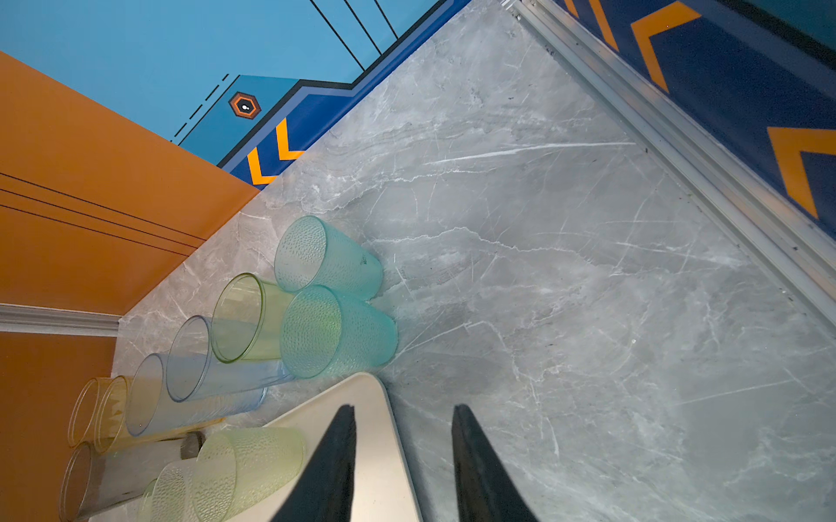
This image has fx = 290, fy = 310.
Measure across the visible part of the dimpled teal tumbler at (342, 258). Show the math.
Physical size ≈ 11.9 cm
Edges: (276, 251), (379, 262)
Apparent size = √((379 - 276)² + (262 - 251)²) = 104 px
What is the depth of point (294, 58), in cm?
46.3
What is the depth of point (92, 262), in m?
0.65
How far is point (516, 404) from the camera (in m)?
0.27
